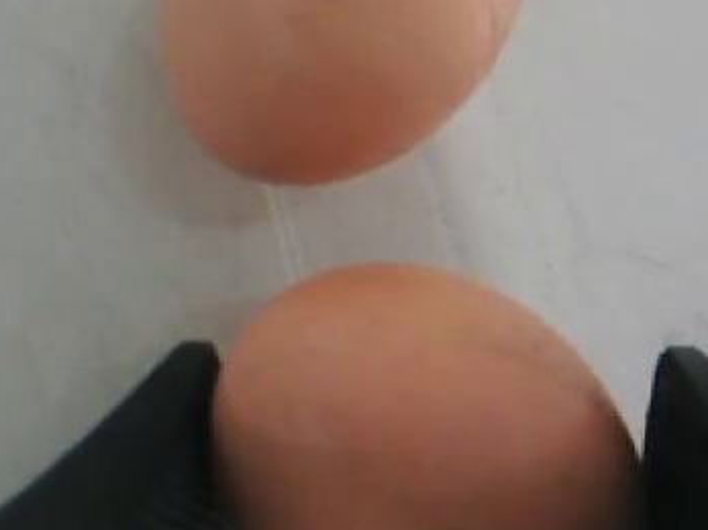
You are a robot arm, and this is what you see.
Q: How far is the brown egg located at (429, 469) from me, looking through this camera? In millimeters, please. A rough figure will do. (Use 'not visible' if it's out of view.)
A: Approximately 95 millimetres.
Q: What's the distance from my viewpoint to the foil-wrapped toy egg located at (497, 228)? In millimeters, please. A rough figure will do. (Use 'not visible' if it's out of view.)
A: not visible
